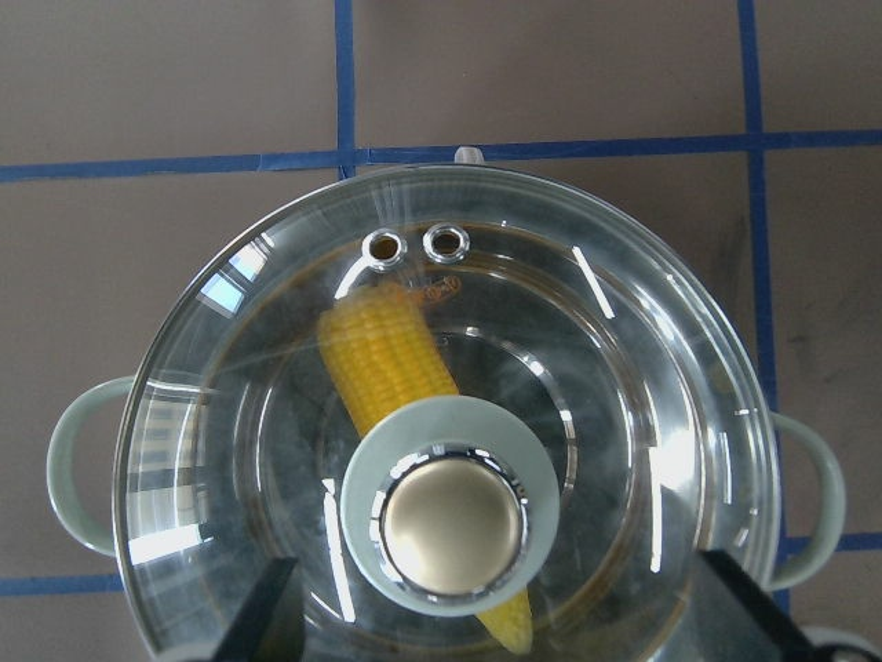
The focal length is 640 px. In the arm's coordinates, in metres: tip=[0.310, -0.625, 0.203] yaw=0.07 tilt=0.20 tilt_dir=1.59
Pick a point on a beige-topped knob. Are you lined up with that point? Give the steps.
Beige-topped knob: pixel (455, 523)
Spot straight below the gripper: (490, 560)
Gap right in the image ≈ -0.009 m
Gap up in the image ≈ 0.010 m
Image right, in the arm's axes = (cos(yaw), sin(yaw)) = (cos(0.07), sin(0.07)) = (0.998, 0.070)
Image up, in the arm's axes = (-sin(yaw), cos(yaw)) = (-0.070, 0.998)
Move = gap right · image right + gap up · image up = -0.009 · (0.998, 0.070) + 0.010 · (-0.070, 0.998) = (-0.010, 0.009) m
Goal = tip + move = (0.310, -0.625) + (-0.010, 0.009) = (0.300, -0.616) m
Length of the move = √((-0.010)² + 0.009²) = 0.013 m
Lined up (within 0.02 m)? 0.013 < 0.02, so yes
